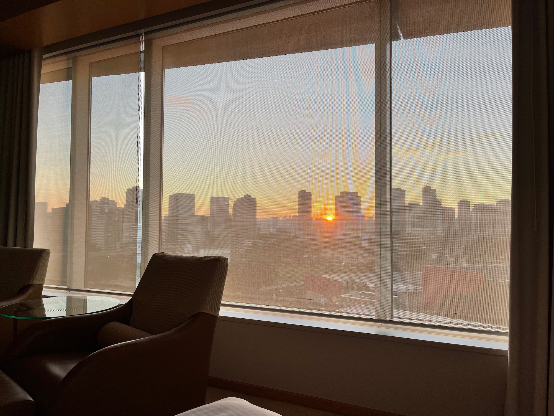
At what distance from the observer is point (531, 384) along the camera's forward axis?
2037 millimetres

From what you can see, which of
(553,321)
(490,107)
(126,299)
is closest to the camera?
(553,321)

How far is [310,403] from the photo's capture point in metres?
2.54

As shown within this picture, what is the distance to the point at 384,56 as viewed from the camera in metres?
2.59

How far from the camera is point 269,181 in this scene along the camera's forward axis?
2.93 metres

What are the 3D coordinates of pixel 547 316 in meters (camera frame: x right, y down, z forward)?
(1.34, 0.54, 2.02)

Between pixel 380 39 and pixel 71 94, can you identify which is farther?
pixel 71 94

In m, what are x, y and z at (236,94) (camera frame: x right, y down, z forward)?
(-0.30, -0.85, 3.05)

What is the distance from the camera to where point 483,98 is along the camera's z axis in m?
2.35

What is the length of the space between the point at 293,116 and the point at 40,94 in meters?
2.78

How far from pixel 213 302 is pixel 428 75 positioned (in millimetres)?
1830

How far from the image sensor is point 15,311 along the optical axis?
86.6 inches

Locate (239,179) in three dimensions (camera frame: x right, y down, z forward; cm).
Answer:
(-28, -21, 303)

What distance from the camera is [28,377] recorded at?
1.88 m

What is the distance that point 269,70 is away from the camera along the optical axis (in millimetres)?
2953

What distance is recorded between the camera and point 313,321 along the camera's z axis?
2.69m

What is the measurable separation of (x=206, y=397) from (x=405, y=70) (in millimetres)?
2443

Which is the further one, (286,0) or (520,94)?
(286,0)

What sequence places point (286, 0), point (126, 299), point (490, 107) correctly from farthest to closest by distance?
point (126, 299) → point (286, 0) → point (490, 107)

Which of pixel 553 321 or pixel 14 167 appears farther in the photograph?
pixel 14 167

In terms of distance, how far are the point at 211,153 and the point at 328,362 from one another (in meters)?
1.71

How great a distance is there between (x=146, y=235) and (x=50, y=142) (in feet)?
4.99

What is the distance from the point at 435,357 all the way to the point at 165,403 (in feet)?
4.77
